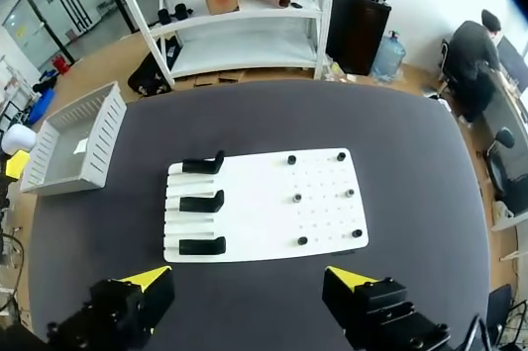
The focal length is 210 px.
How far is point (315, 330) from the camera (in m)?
0.238
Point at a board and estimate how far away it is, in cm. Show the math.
Position in the image: (267, 193)
Opposite edges: (257, 154), (267, 259)
Size in the image = √((267 − 257)² + (259 − 154)²) = 105 px
Actual size ≈ 15.7 cm
Distance from the camera = focal length × actual size ÷ size in the image = 210 × 15.7 ÷ 105 = 31.4 cm
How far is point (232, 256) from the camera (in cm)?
27.6
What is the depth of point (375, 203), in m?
0.287
